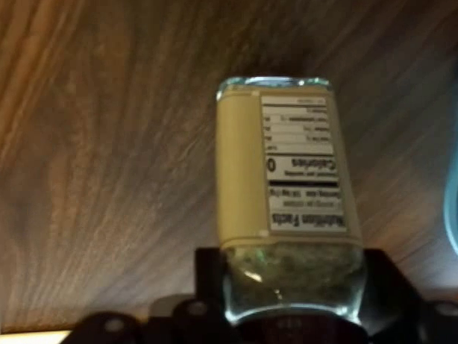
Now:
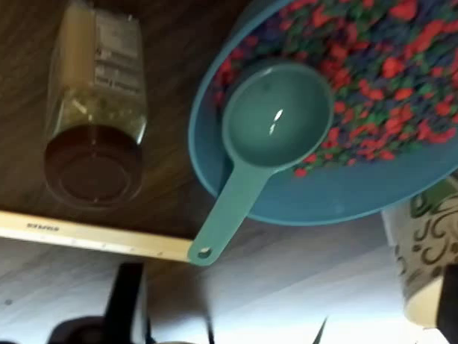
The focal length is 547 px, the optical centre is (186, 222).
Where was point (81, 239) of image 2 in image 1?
hidden
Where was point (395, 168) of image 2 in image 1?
out of view
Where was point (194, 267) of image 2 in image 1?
hidden
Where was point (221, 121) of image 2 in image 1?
out of view
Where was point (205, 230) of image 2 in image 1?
out of view
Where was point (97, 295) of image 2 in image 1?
out of view
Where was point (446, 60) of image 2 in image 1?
out of view
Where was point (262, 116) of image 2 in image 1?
out of view
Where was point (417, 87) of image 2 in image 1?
out of view
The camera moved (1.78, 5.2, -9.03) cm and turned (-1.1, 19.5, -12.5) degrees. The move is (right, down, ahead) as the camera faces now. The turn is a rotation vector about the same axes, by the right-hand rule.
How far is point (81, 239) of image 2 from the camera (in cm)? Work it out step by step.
Match in image 1: hidden, so can't triangulate
Depth by eye ≈ 45.1 cm
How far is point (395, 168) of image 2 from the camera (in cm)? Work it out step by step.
Match in image 1: out of view, so can't triangulate
Depth by eye ≈ 35.3 cm
